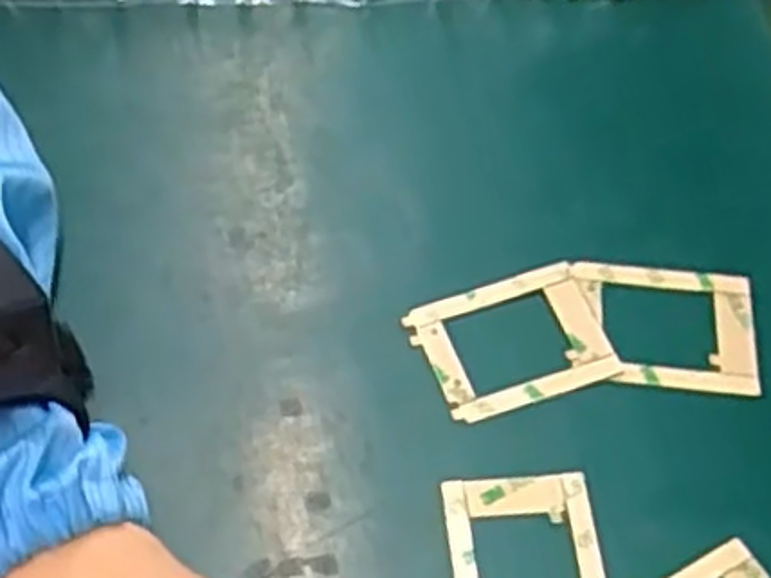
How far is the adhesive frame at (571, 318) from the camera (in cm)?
32.5
